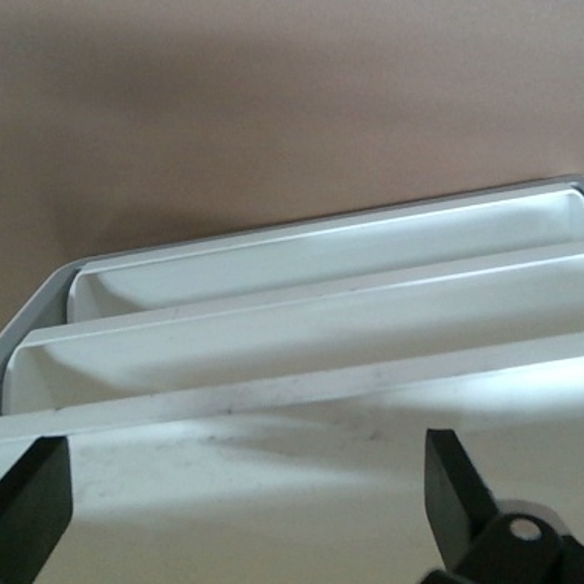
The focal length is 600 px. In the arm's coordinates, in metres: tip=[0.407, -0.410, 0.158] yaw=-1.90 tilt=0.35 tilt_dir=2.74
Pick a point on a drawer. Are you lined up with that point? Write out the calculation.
Drawer: pixel (330, 462)
Where the gripper would land: (252, 431)
Offset right in the image ≈ 0.022 m
Offset up in the image ≈ -0.011 m
Image right, in the arm's axes = (cos(yaw), sin(yaw)) = (cos(-1.90), sin(-1.90)) = (-0.323, -0.946)
Image up, in the arm's axes = (-sin(yaw), cos(yaw)) = (0.946, -0.323)
Move = offset right × image right + offset up × image up = 0.022 × (-0.323, -0.946) + (-0.011) × (0.946, -0.323) = (-0.018, -0.017) m
New position = tip + move = (0.407, -0.410) + (-0.018, -0.017) = (0.389, -0.427) m
Length of the move = √((-0.018)² + (-0.017)²) = 0.025 m
Lined up (within 0.02 m)? 0.025 ≥ 0.02, so no
